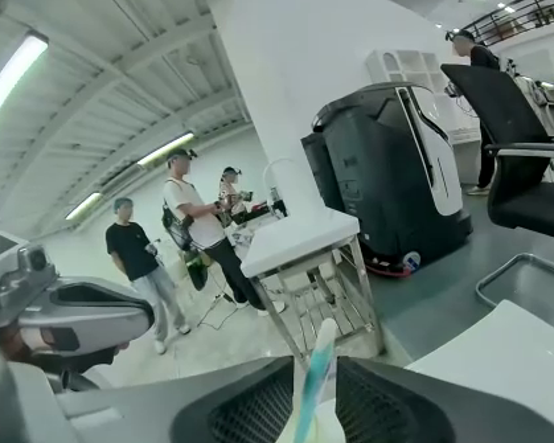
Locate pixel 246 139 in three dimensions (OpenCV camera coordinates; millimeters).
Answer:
(-687, -1791, 4459)

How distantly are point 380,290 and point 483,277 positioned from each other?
1.805 feet

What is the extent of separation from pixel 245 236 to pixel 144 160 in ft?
11.547

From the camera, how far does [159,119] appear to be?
330.8 centimetres

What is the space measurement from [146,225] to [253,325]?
14.436 feet

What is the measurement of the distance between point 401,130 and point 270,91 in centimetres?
89.0

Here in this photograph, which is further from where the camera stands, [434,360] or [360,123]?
[360,123]

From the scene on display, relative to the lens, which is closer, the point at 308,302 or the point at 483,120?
the point at 483,120

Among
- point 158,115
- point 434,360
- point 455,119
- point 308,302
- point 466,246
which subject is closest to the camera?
point 434,360

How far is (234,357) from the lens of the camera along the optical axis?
1.404 m

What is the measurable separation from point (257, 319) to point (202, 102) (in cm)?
347.2

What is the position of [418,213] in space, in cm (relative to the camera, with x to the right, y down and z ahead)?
(73.7, -7.0, 91.1)

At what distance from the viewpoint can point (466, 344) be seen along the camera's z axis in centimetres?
14.6

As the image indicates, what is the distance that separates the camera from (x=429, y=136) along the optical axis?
2.880 feet

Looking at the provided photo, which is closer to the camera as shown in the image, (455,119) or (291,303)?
(291,303)

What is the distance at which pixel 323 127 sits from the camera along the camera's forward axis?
4.106ft

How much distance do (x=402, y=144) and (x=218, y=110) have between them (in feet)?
12.236

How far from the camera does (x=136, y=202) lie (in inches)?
184.65

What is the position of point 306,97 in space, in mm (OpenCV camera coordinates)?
(261, -1331, 2040)

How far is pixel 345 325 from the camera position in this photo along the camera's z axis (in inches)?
41.59

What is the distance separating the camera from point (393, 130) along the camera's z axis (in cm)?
88.4

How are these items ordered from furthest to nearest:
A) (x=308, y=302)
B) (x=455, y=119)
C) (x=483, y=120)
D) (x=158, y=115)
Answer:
(x=158, y=115) > (x=455, y=119) > (x=308, y=302) > (x=483, y=120)

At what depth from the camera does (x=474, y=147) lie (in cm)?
169.7
